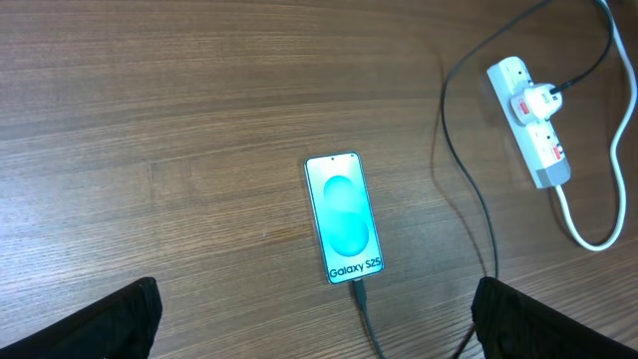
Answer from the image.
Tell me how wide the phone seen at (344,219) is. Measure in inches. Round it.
3 in, roughly.
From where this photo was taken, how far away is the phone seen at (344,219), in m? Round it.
About 0.38 m from the camera.
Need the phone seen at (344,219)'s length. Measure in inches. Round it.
Somewhere around 6 in.
